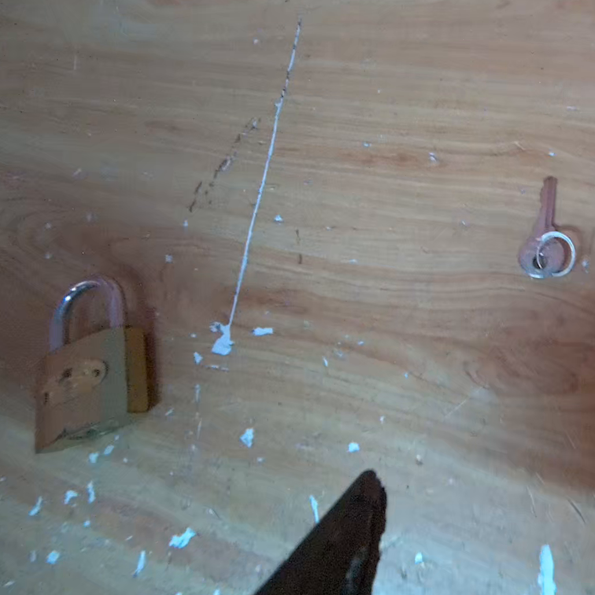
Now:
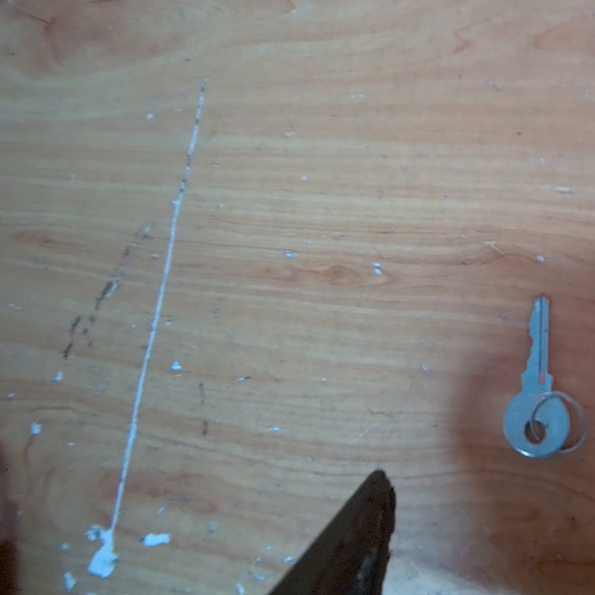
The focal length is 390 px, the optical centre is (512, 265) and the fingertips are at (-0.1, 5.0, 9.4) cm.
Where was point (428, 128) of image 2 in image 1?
[474, 61]
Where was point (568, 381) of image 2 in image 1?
[565, 232]
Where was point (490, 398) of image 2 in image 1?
[509, 243]
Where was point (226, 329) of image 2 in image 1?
[317, 194]
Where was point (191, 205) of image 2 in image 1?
[290, 107]
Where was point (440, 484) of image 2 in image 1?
[471, 296]
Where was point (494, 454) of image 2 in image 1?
[510, 277]
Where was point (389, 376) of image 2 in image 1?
[437, 228]
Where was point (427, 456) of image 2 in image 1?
[462, 279]
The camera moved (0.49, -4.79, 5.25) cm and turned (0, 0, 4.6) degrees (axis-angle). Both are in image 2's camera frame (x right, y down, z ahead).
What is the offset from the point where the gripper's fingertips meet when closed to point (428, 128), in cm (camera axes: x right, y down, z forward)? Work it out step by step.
Same point in image 1: (474, 61)
Lens distortion: small, but non-square pixels can throw off triangulation
Depth: about 14.9 cm
Right of the camera: about -3.2 cm
Down from the camera: about -4.9 cm
Offset = (right, down, depth) - fingertips = (-3.2, -4.9, 14.9) - (-0.1, 5.0, 9.4) = (-3.1, -9.9, 5.5) cm
Is that point where the fingertips would close? no
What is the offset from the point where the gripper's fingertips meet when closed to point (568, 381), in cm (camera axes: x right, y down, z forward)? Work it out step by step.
Same point in image 1: (565, 232)
Lens distortion: small
Without the rotation = (565, 232) rotated by (0, 0, -4.6) degrees = (562, 228)
Shift in y = 228 - 381 = -153 px
Pixels from centre = 228 - 265 = -37 px
Depth = (focal length * move down - pixels from centre * move ahead) / shift = (390 * (-4.79) - (-37) * 5.25) / (-153) = (-1868.1 - (-194.25)) / (-153) = -1673.85 / (-153) = 10.9 cm
Right of the camera: about 1.6 cm
Down from the camera: about 3.1 cm
Offset = (right, down, depth) - fingertips = (1.6, 3.1, 10.9) - (-0.1, 5.0, 9.4) = (1.7, -1.9, 1.5) cm
Is that point where the fingertips would close? no
